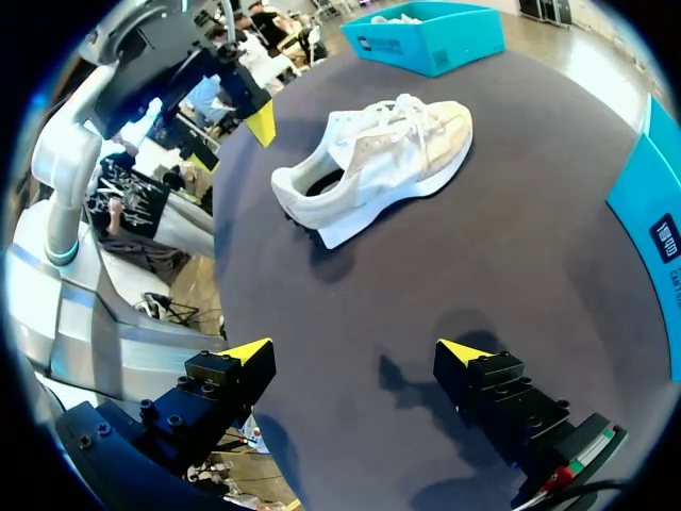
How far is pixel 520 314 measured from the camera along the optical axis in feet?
0.611

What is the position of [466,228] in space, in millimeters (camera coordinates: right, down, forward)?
(132, -40, 240)

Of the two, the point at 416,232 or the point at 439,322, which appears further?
the point at 416,232

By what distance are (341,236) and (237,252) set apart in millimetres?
255

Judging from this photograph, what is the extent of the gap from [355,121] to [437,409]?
343 millimetres

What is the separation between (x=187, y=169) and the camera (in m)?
3.022

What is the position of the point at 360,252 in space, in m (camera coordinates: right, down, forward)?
(0.006, -0.012, 0.293)

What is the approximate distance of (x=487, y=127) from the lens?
260mm

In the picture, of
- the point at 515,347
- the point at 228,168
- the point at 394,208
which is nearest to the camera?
the point at 515,347

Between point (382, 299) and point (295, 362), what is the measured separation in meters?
0.154

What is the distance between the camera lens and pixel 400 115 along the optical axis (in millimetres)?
223

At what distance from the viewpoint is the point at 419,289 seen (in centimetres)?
24.5

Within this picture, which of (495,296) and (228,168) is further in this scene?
(228,168)

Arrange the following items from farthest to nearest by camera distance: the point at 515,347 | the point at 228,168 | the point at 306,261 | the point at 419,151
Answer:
1. the point at 228,168
2. the point at 306,261
3. the point at 419,151
4. the point at 515,347

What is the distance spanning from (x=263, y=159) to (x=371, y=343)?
50.2cm

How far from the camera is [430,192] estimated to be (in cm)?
26.4

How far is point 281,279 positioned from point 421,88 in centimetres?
45.9

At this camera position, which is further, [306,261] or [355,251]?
[306,261]

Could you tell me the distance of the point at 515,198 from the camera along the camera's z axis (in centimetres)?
22.0

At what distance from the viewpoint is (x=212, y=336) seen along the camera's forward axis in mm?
661

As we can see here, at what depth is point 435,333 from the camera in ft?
0.731

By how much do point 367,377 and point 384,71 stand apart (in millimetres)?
652

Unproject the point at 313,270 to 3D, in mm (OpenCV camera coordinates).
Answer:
(-60, 13, 316)
